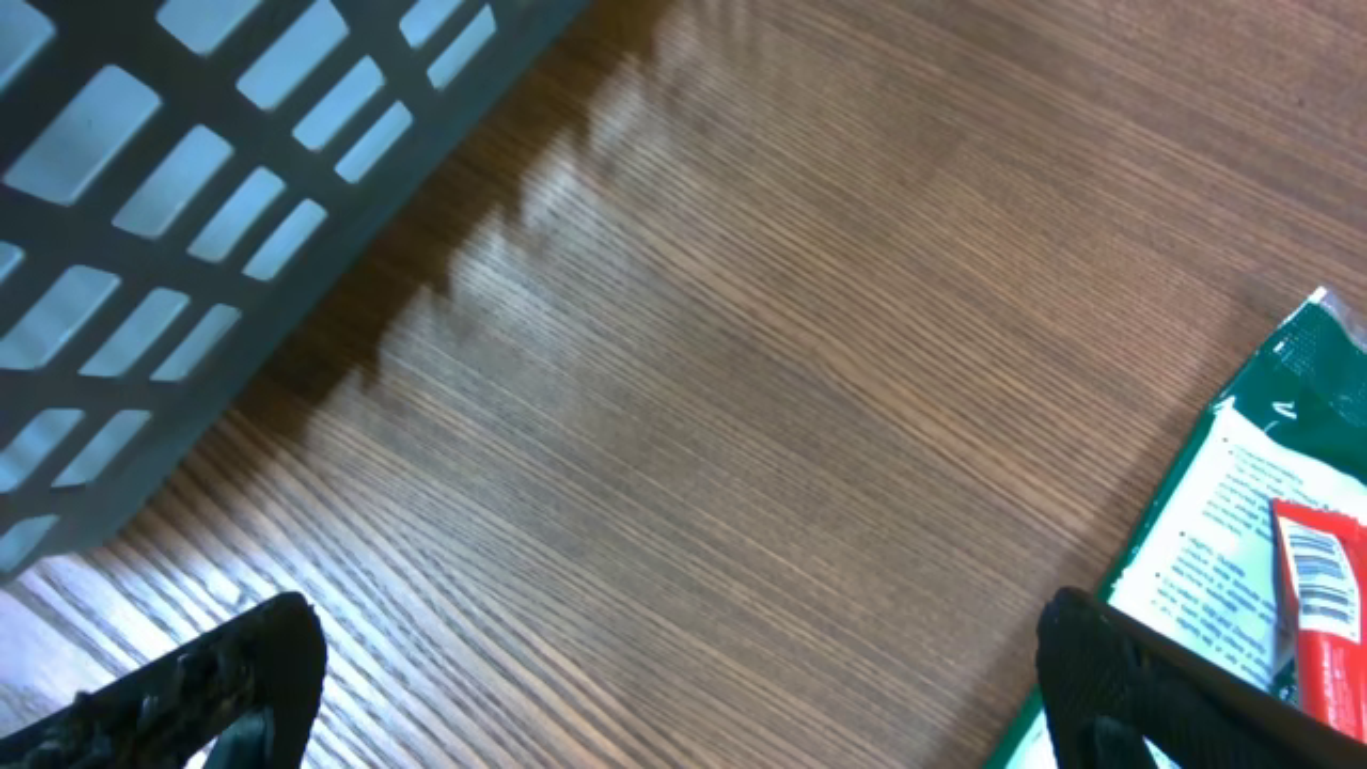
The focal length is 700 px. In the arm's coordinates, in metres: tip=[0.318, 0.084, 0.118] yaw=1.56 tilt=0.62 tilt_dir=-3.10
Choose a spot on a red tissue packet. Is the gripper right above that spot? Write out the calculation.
Red tissue packet: at (1321, 537)
Spot straight below the gripper: (696, 553)
Error right in the image ≈ 0.182 m
Error up in the image ≈ 0.007 m
Image right, in the arm's axes = (cos(yaw), sin(yaw)) = (cos(1.56), sin(1.56)) = (0.011, 1.000)
Image up, in the arm's axes = (-sin(yaw), cos(yaw)) = (-1.000, 0.011)
Move = error right × image right + error up × image up = 0.182 × (0.011, 1.000) + 0.007 × (-1.000, 0.011) = (-0.005, 0.182) m
Goal = tip + move = (0.318, 0.084) + (-0.005, 0.182) = (0.313, 0.266) m
Distance to move = √((-0.005)² + 0.182²) = 0.182 m
Lined up (within 0.02 m)? 0.182 ≥ 0.02, so no
